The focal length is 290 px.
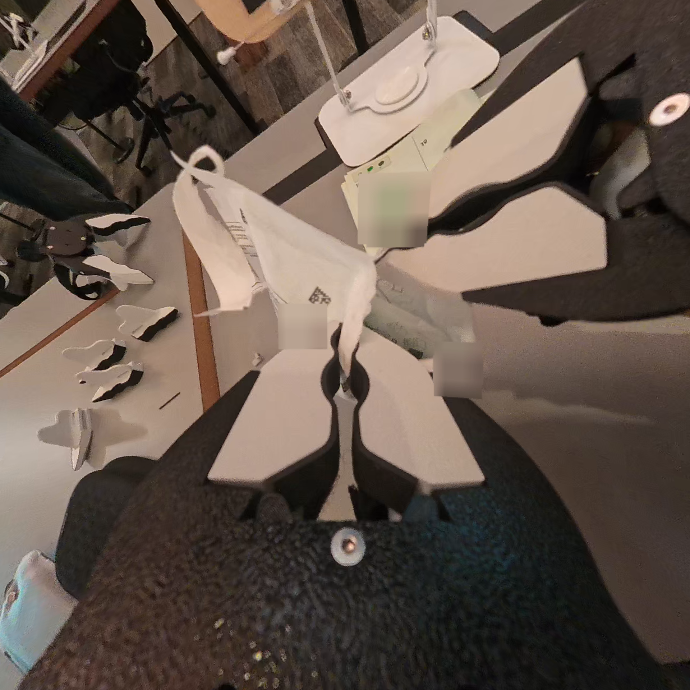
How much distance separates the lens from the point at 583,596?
0.155ft

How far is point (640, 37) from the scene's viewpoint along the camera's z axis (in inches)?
2.79

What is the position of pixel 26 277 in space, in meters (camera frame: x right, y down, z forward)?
(-2.739, -0.577, 2.492)

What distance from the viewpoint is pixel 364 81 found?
1.463ft

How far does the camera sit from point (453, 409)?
82 millimetres

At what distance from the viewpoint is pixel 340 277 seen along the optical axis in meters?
0.134

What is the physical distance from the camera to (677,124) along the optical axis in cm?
6.5

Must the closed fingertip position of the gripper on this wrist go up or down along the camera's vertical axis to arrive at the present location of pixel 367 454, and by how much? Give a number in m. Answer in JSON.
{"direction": "down", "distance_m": 0.035}

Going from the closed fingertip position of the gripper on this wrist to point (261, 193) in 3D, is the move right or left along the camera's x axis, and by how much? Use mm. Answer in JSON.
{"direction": "left", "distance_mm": 138}

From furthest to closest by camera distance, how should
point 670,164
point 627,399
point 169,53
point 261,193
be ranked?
point 169,53, point 261,193, point 627,399, point 670,164

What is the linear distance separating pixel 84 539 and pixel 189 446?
0.407 metres

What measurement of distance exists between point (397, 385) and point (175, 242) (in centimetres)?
53.3

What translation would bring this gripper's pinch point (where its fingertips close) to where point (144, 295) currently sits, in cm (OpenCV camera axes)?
(-33.3, -7.2, 33.6)

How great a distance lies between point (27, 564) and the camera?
1.249ft

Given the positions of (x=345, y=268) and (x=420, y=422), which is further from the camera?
(x=345, y=268)

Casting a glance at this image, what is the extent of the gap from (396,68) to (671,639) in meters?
0.657

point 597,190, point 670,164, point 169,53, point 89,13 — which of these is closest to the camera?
point 670,164

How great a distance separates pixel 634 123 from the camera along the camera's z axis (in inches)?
3.26

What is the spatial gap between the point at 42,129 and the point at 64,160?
5.15 inches

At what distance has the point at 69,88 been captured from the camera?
3.917 ft

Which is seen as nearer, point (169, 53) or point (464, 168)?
point (464, 168)

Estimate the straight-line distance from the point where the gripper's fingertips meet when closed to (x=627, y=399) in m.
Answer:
0.244

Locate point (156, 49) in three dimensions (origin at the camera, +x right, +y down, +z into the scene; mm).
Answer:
(-1740, -2726, 2667)

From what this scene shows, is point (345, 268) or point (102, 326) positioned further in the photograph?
point (102, 326)

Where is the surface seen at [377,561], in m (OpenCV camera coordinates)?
(0.005, 0.036, 0.048)

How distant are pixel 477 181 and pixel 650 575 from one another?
288mm

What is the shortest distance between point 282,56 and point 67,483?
8.055ft
